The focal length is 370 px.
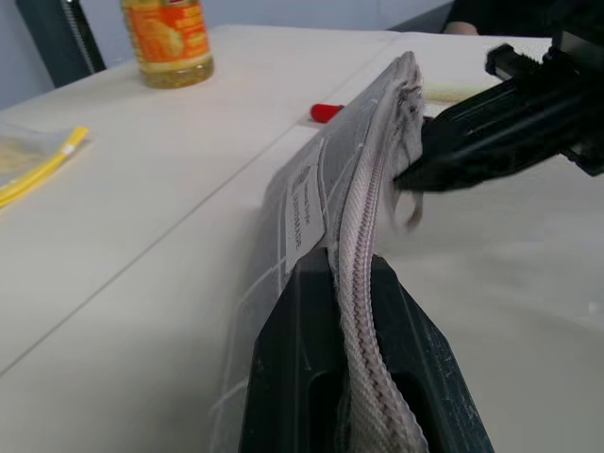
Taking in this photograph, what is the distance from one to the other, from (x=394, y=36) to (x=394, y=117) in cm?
59.9

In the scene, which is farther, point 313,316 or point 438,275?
point 438,275

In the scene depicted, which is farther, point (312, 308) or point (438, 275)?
point (438, 275)

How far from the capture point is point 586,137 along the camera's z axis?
0.122 meters

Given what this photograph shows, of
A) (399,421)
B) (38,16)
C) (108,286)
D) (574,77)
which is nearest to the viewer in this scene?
(399,421)

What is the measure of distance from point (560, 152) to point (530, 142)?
0.049ft

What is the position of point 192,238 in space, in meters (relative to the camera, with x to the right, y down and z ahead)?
(-0.073, 0.006, 0.253)

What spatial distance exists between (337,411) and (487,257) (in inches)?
7.22

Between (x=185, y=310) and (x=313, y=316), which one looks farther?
(x=185, y=310)

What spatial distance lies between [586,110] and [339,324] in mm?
113

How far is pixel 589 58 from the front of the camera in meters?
0.109

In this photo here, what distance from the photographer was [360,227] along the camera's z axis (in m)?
0.074

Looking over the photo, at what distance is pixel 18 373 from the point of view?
7.20 inches

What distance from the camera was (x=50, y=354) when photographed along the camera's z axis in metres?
0.190

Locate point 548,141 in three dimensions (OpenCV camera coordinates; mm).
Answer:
(82, -29, 122)

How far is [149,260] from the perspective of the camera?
240mm

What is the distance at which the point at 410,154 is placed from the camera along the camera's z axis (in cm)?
13.6

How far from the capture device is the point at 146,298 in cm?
21.4

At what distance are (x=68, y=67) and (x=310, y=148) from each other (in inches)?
35.88

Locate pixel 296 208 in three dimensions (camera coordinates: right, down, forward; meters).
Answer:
(-0.002, -0.007, 0.131)

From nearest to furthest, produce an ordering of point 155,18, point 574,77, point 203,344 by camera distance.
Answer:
1. point 574,77
2. point 203,344
3. point 155,18

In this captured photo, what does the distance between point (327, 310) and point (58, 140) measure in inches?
16.25

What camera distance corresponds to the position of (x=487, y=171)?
13.1cm
